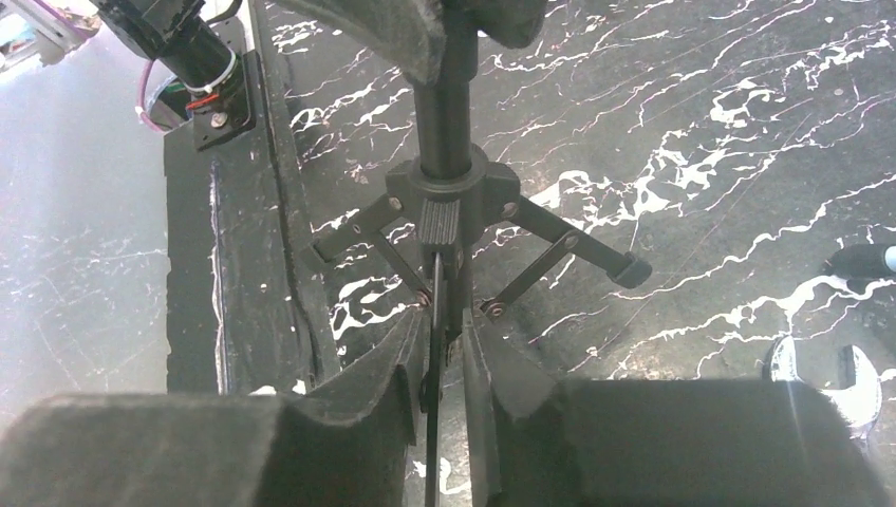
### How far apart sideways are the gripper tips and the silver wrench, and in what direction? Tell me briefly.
Around 3.1 cm right.

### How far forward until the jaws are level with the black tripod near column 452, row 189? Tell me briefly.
Around 1.5 cm to go.

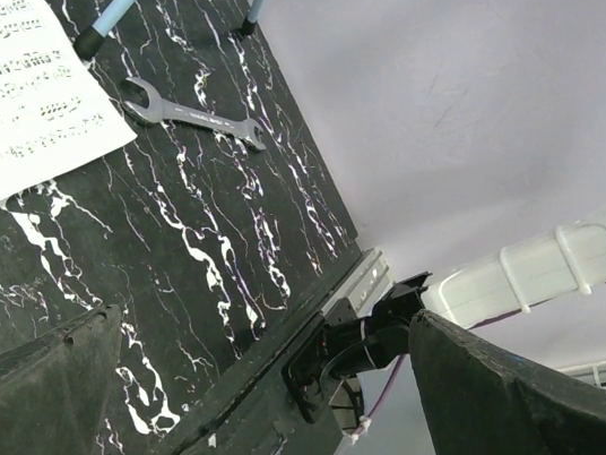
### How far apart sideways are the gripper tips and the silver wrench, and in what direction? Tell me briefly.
Around 10.5 cm left.

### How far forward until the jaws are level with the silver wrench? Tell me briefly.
Around 33.9 cm to go.

